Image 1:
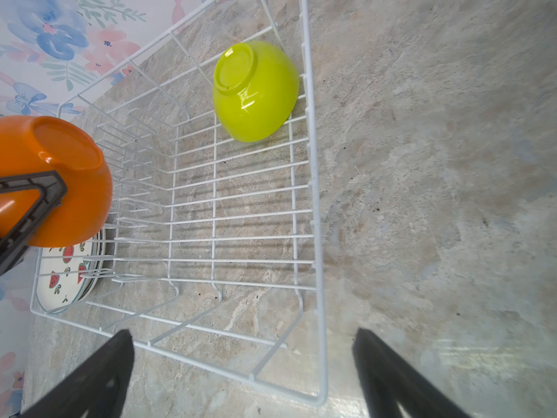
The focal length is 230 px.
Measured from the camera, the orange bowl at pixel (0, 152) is 14 centimeters away.
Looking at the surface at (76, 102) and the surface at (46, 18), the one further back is the surface at (76, 102).
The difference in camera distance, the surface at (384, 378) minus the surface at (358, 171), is -19 centimeters.
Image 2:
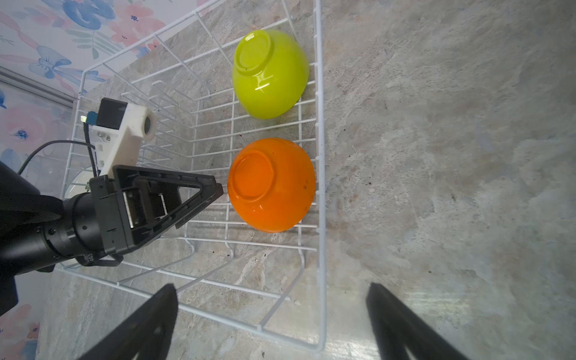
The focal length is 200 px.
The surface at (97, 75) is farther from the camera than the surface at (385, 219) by 37 centimeters.
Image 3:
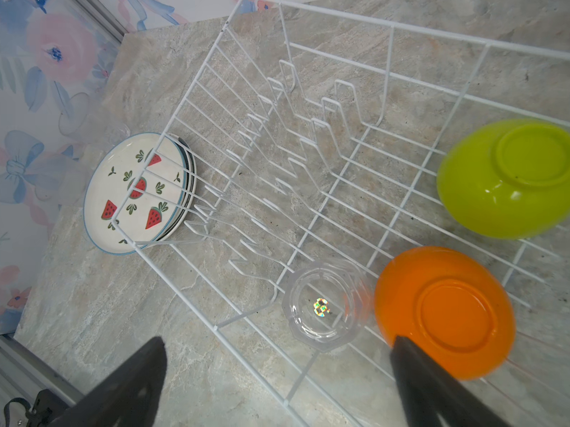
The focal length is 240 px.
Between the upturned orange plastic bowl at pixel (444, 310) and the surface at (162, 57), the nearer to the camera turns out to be the upturned orange plastic bowl at pixel (444, 310).
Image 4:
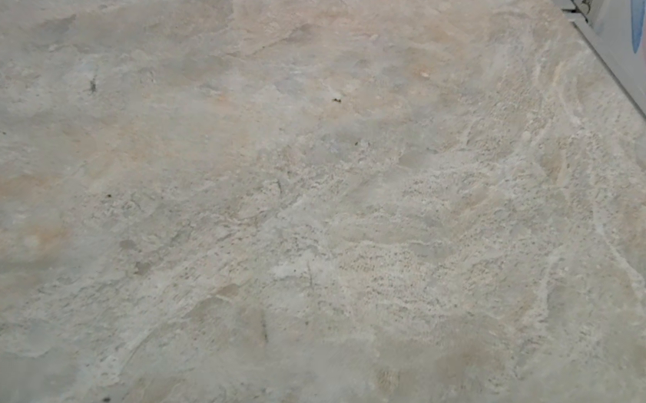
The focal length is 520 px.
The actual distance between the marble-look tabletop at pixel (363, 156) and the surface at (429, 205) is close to 4 centimeters.
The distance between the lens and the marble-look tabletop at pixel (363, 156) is 26 centimeters.
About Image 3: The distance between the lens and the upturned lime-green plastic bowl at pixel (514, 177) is 20 centimeters.
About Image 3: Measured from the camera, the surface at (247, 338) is 33 centimeters away.
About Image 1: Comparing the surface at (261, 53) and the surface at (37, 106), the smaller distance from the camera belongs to the surface at (261, 53).
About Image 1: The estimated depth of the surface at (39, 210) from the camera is 14 centimeters.
